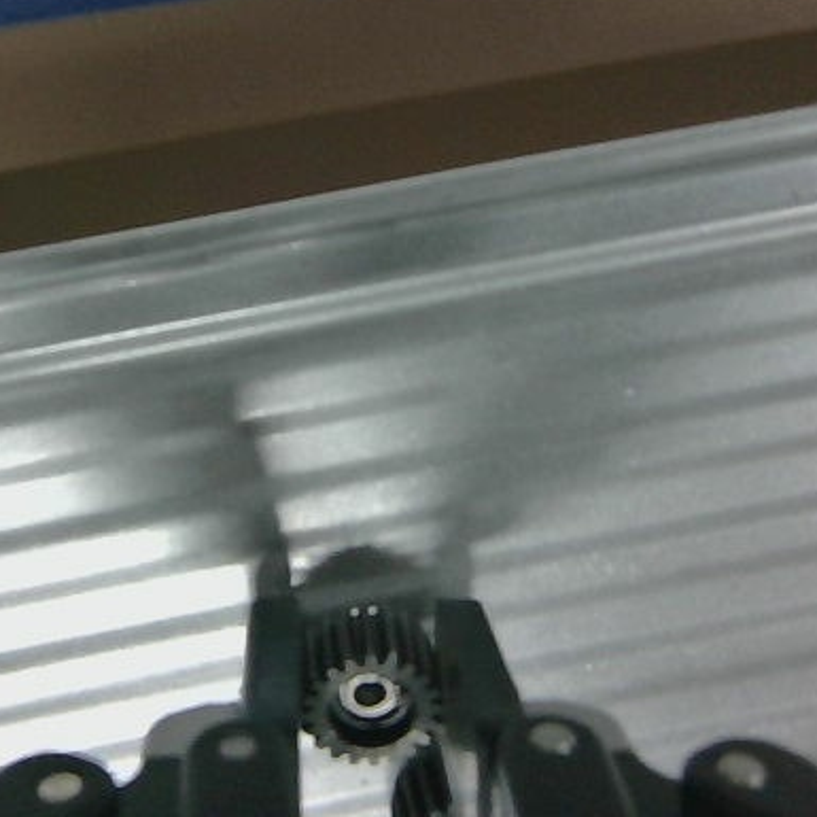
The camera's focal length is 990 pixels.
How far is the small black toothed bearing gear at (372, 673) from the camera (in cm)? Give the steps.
True size ≈ 2.2 cm
Opposite edges: (372, 603), (372, 760)
Apparent size = 760 - 603 = 157 px
Distance = focal length × true size / apparent size = 990 × 2.2 / 157 = 13.9 cm
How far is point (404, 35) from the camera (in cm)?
13.9
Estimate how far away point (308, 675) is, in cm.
13.9
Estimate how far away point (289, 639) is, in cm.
14.2
